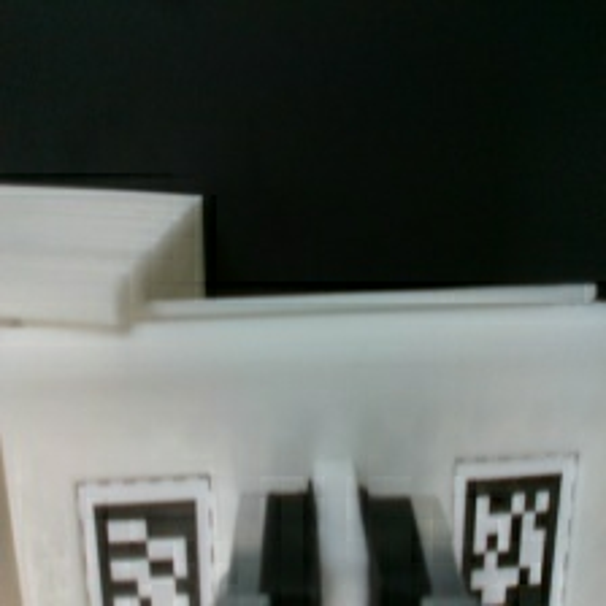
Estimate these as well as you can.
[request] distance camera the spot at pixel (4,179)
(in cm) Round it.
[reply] It's roughly 13 centimeters from the lens.
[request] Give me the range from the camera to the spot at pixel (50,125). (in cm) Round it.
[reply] Its depth is about 13 centimeters.
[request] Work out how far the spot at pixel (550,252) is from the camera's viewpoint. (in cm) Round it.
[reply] It's roughly 13 centimeters from the lens.
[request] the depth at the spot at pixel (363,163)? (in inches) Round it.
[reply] It's roughly 5 inches from the lens.
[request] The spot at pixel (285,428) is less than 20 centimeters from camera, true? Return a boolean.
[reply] True
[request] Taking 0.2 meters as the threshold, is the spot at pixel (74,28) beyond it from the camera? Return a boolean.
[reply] False
